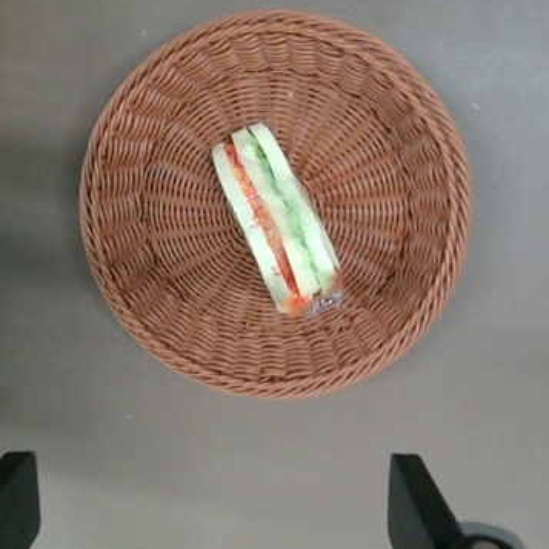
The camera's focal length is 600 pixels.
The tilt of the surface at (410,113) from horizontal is 63 deg.
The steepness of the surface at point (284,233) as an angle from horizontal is 47 deg.
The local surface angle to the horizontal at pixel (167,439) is 0 deg.
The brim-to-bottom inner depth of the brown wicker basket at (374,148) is 43 mm.
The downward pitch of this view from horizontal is 73 deg.
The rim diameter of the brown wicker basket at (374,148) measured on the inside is 275 mm.
